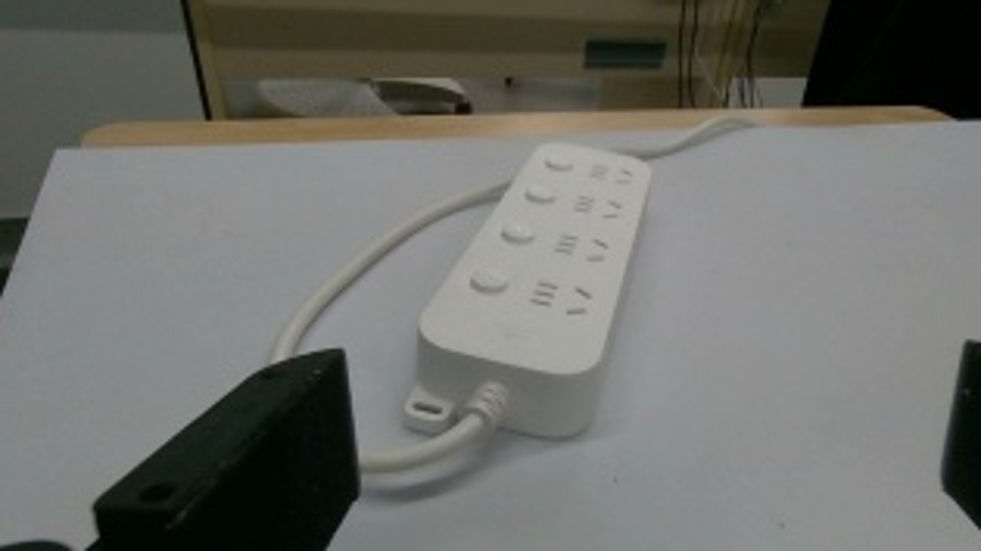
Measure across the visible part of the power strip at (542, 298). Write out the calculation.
Physical size ~ 6.7 cm
Endpoints: (451, 276), (614, 316)
Size in the image = sqrt((614 - 451)**2 + (316 - 276)**2) = 168 px
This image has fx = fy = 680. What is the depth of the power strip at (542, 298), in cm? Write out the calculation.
Distance from the camera = focal length * physical size / size in the image = 680 * 6.7 / 168 = 27.1 cm
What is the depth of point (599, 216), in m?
0.326
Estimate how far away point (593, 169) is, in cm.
37.0
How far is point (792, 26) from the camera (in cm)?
171.6
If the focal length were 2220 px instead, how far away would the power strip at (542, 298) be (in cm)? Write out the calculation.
Distance from the camera = focal length * physical size / size in the image = 2220 * 6.7 / 168 = 88.5 cm
